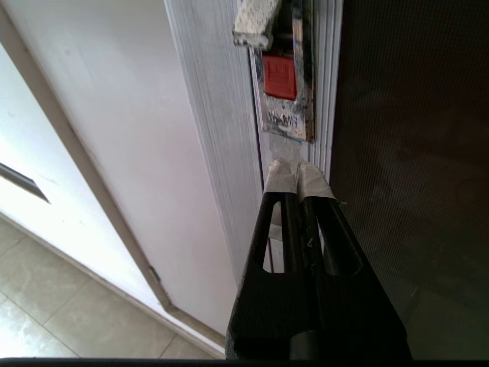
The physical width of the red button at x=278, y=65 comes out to 0.013 m.
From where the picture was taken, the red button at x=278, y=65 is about 0.132 m away.
